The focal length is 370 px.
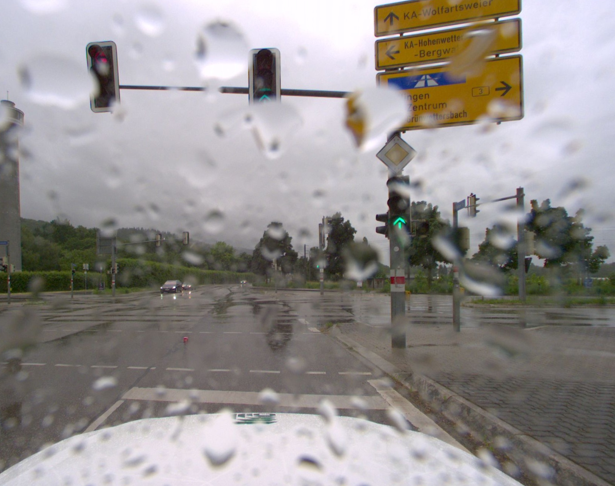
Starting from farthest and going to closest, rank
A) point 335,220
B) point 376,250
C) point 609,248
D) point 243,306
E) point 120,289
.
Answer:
point 609,248 → point 335,220 → point 120,289 → point 243,306 → point 376,250

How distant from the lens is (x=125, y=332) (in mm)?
9378

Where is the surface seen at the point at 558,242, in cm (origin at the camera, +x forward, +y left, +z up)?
(3923, -2261, -14)

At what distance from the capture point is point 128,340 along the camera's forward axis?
8024mm

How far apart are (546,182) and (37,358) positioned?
34.6 feet

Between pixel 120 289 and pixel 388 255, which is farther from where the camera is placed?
pixel 120 289

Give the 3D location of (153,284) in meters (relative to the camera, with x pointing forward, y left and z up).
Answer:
(51.07, 22.84, -6.03)

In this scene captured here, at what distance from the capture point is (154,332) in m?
9.38

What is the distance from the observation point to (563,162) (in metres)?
8.43

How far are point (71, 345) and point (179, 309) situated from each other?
9.45 m

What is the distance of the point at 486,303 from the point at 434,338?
11.1 metres

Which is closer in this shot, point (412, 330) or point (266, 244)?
point (412, 330)

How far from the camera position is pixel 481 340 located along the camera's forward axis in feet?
29.7

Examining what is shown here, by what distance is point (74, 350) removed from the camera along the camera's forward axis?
22.5 ft

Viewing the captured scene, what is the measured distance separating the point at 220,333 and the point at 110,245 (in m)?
32.4

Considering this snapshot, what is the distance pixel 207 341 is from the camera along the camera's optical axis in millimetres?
8191

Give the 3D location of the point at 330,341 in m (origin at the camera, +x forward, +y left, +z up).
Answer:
(8.43, -0.45, -2.21)

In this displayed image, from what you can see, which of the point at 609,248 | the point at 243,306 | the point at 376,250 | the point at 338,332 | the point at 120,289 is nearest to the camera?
the point at 376,250

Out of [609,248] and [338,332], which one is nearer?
[338,332]

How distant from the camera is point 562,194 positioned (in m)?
8.53

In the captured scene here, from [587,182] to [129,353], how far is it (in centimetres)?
959

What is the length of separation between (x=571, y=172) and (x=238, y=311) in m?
11.7

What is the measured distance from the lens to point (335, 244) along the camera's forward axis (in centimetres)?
4668
